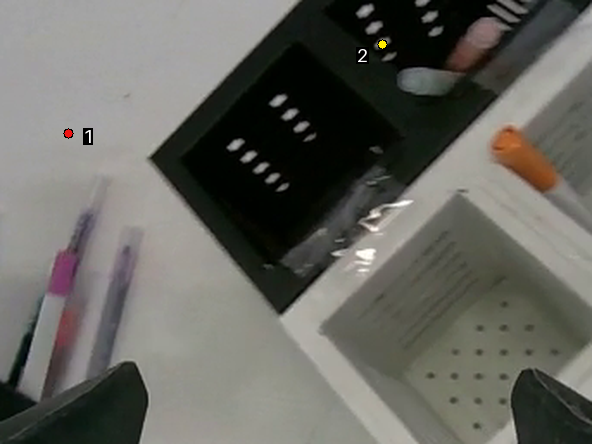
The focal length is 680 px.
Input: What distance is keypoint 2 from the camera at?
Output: 35.1 cm.
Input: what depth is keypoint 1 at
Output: 55.2 cm.
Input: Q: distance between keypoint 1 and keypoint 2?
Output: 29.8 cm.
